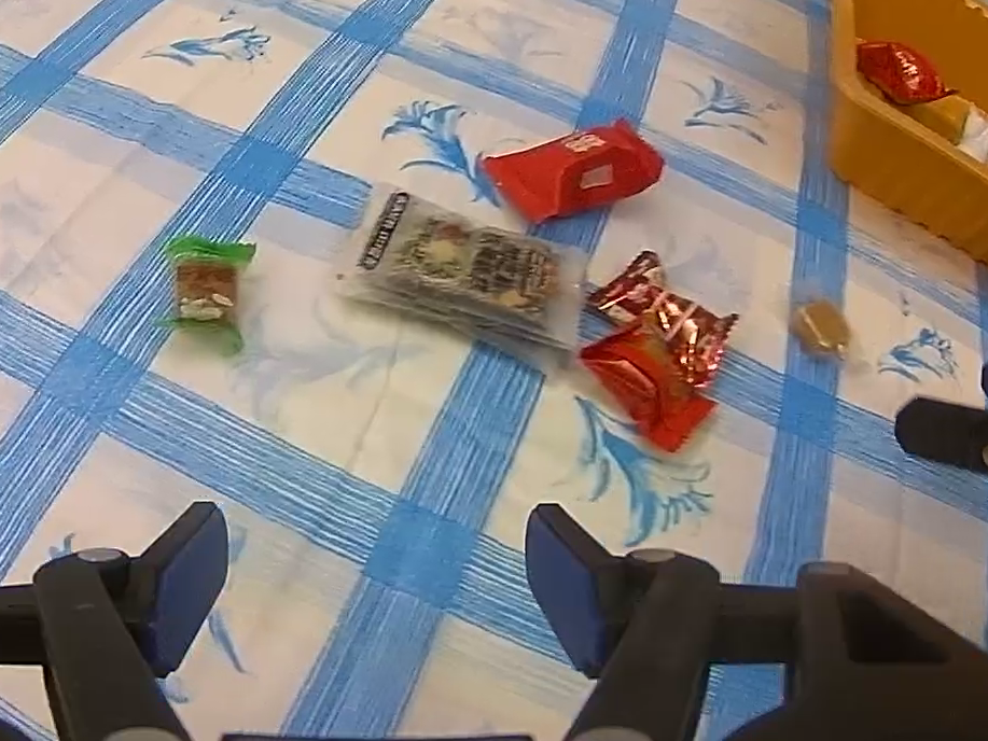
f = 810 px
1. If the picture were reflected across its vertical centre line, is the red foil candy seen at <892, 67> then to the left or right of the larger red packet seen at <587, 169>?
left
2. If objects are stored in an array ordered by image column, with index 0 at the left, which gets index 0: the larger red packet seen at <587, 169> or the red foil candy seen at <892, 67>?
the larger red packet
